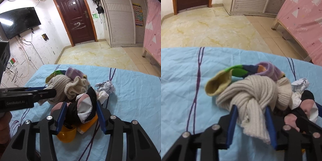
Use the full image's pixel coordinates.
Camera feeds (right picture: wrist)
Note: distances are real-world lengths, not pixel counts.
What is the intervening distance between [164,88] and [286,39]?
190.6 cm

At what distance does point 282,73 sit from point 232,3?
1975mm

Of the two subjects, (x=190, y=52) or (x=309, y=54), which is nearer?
(x=190, y=52)

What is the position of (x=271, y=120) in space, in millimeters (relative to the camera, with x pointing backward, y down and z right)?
(-88, 39, 28)

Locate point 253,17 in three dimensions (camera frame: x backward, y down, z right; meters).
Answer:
(-1.849, -1.360, 0.226)

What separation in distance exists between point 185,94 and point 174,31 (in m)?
1.810

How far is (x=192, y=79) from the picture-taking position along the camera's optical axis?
0.164m

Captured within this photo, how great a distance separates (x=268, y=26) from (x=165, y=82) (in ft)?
6.804

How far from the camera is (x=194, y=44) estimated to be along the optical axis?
3.984 ft

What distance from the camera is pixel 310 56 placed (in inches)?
45.41

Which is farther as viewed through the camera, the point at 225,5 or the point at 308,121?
the point at 225,5

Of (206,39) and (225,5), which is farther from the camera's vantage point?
(225,5)

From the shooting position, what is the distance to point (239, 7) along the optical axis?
1638 mm

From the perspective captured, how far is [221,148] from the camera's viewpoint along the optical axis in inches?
2.59

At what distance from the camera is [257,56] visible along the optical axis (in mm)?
216

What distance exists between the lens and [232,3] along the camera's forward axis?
149.0cm

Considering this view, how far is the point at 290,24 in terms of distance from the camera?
1306 mm

